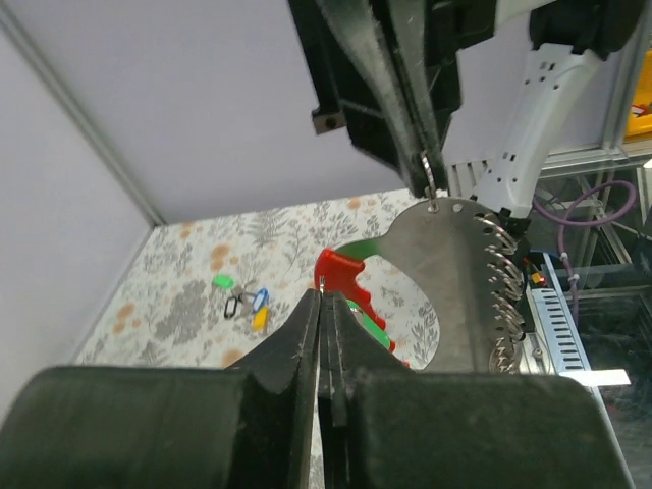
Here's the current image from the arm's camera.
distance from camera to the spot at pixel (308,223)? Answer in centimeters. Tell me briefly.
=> Maybe 83.0 centimetres.
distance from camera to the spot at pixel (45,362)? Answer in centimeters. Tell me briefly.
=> Maybe 71.3 centimetres.
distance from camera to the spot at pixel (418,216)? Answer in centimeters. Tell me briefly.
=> Maybe 15.8 centimetres.
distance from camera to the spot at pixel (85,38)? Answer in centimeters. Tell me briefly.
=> Maybe 72.8 centimetres.
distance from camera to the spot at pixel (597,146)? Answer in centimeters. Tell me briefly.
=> Maybe 74.9 centimetres.
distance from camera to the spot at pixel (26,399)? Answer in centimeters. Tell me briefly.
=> Maybe 3.2 centimetres.
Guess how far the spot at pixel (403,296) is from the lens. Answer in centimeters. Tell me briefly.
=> 63.1 centimetres.
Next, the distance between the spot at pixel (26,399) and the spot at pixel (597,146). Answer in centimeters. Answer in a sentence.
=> That's roughly 92.2 centimetres.
